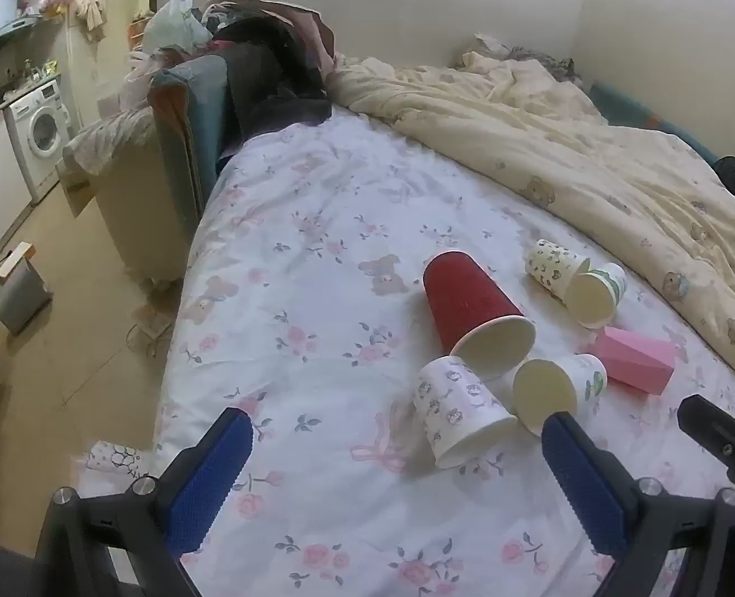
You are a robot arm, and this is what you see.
Question: quick check: pixel (522, 133) or pixel (592, 364) closer to cam?
A: pixel (592, 364)
B: pixel (522, 133)
Answer: A

Question: Which sits further from the lens, pixel (556, 406) or pixel (403, 282)?
A: pixel (556, 406)
B: pixel (403, 282)
Answer: B

Question: Report the depth value at pixel (390, 539).
A: 20.1 centimeters
B: 39.7 centimeters
Answer: A

Question: Is pixel (301, 397) out past 56 centimeters from the camera?
A: No
B: Yes
Answer: A

